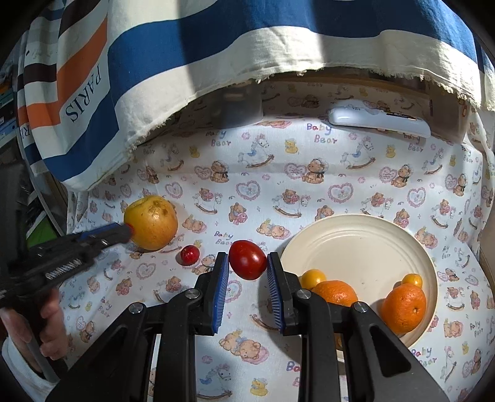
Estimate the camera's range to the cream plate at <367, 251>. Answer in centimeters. roughly 20.2 centimeters
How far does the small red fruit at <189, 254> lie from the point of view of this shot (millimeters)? roughly 236 millimeters
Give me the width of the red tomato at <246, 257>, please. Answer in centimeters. roughly 2.7 centimeters
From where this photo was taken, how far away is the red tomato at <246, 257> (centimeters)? roughly 11.7 centimeters
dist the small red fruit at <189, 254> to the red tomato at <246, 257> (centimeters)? roughly 14.4 centimeters
